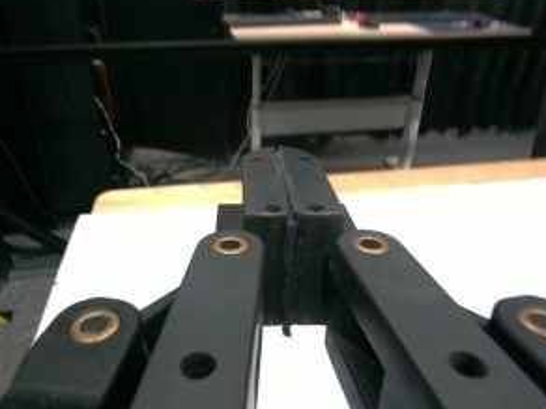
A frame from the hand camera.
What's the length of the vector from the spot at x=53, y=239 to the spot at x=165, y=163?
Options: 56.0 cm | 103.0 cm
103.0 cm
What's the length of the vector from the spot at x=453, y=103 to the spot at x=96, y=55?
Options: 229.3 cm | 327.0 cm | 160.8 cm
229.3 cm
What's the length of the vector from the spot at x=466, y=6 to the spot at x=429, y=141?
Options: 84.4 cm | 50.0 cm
84.4 cm
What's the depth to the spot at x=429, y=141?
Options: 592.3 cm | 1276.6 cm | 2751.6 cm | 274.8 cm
274.8 cm
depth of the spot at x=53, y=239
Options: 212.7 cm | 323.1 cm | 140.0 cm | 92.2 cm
140.0 cm
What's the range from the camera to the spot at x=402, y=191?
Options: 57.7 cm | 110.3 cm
57.7 cm
